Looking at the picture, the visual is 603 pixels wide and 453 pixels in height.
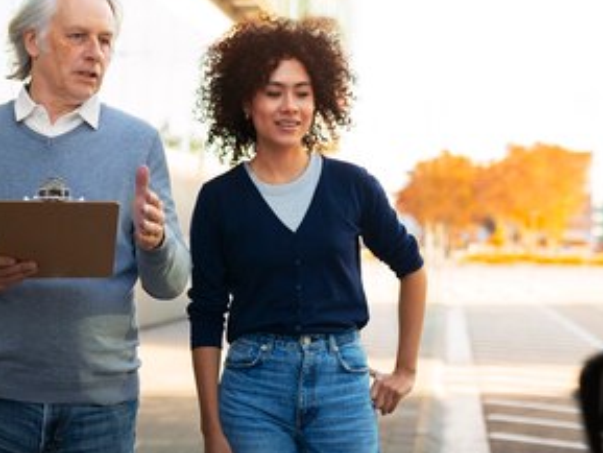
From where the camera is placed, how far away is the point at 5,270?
268 cm

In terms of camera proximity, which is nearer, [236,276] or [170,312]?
[236,276]

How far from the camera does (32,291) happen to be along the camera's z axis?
2.86 meters

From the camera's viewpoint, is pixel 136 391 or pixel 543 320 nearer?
pixel 136 391

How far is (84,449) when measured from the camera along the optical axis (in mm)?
2890

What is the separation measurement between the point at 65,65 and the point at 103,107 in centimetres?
20

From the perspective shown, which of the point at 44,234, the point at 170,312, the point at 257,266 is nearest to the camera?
the point at 44,234

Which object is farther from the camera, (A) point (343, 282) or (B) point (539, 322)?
(B) point (539, 322)

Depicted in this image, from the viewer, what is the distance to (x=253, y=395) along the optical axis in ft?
10.1

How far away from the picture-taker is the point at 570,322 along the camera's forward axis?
22917 millimetres

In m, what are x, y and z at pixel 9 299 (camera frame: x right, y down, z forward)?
(-0.67, 0.17, 2.86)

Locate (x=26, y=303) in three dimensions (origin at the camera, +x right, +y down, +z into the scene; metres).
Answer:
(-0.63, 0.18, 2.86)

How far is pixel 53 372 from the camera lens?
2.84 meters

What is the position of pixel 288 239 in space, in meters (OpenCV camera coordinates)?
(-0.03, 0.03, 3.14)

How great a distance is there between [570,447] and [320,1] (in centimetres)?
3108

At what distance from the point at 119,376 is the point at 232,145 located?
0.90 metres

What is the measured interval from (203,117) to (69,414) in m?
1.09

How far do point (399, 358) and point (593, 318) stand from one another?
70.7 feet

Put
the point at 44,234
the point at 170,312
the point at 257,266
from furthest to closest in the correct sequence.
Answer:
the point at 170,312
the point at 257,266
the point at 44,234

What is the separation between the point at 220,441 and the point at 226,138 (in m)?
0.89

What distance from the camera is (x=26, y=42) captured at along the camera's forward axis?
3012 millimetres

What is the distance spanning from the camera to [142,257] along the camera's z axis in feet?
9.85

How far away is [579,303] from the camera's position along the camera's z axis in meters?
30.0
